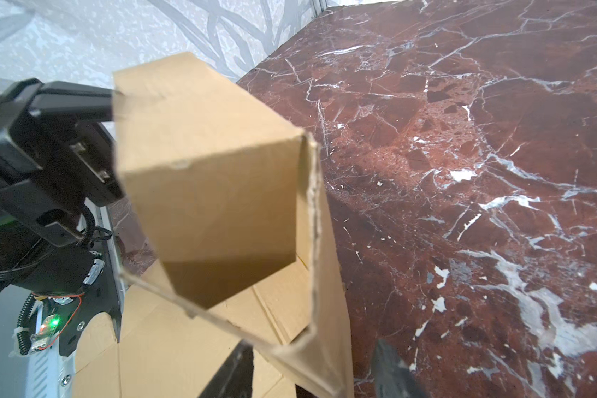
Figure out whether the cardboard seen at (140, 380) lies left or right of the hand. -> left
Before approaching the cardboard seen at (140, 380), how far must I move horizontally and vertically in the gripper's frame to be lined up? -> left 6.0in and down 5.5in
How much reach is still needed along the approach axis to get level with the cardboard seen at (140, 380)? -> about 2.8in
